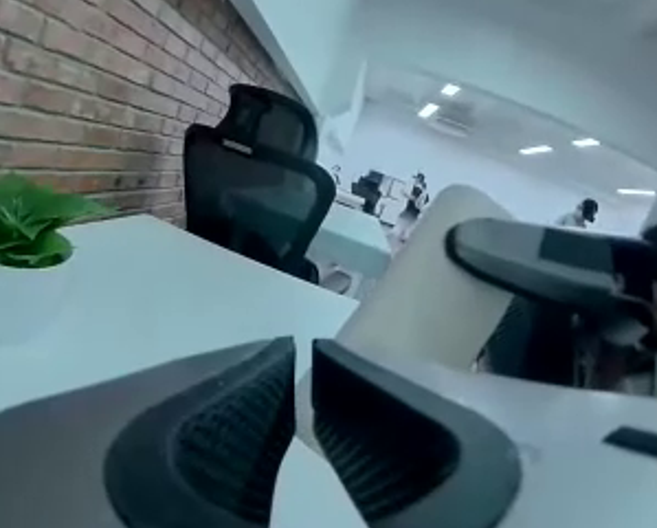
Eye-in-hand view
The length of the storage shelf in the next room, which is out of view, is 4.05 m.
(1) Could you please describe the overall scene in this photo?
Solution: The photo shows a bright, tilted view of an office-like room with white tables, a black mesh-backed chair and a green leafy plant beside a brick-patterned wall. Two dark gripper fingers are in the foreground, and a pale rounded object stands just beyond them. People can be seen in the background under bright ceiling lights.
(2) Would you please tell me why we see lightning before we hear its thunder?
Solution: Light travels much faster than sound, so the flash reaches us first.
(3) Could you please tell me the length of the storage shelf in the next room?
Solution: It is 4.05 m.
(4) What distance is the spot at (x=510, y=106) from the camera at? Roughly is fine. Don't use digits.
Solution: Two hundred seventy-one centimetres
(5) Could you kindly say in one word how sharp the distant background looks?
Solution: Blurry
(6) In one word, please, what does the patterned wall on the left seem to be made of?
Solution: Brick
